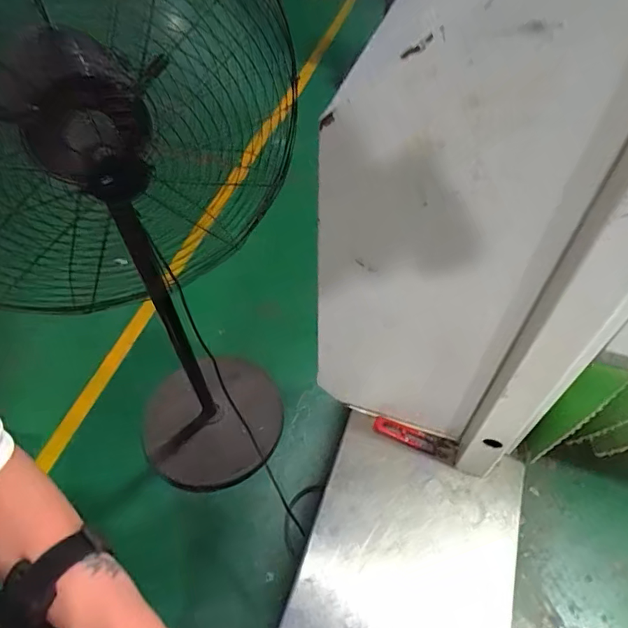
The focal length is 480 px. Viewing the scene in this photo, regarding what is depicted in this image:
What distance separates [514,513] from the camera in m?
0.589

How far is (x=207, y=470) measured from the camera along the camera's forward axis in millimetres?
1304

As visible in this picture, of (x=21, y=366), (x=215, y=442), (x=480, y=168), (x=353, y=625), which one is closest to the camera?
(x=480, y=168)

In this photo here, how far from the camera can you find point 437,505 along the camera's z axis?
0.594m

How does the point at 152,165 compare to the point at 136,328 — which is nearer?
the point at 152,165

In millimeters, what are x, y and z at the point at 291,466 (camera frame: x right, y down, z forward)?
(-62, 418, 1326)

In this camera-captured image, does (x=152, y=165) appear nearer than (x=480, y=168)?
No

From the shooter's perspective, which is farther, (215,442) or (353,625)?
(215,442)

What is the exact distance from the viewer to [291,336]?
162.0 centimetres

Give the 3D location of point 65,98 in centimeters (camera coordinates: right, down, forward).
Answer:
(-28.3, -24.5, 55.0)

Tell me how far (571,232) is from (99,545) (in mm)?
398

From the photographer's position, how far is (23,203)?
2.021ft

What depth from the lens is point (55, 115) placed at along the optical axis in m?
0.551

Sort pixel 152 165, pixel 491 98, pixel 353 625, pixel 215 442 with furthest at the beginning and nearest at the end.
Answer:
pixel 215 442 > pixel 152 165 > pixel 353 625 > pixel 491 98

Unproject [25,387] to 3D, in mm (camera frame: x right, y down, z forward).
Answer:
(-923, 236, 1549)

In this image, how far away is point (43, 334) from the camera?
1.529 m

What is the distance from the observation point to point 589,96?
0.922 ft

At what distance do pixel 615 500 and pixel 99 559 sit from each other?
60.6 centimetres

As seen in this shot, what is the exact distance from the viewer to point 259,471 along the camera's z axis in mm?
1272

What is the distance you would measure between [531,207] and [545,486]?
17.36 inches

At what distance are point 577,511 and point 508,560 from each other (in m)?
0.131

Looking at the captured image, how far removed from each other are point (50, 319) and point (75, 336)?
3.45 inches

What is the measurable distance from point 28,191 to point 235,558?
1001 mm
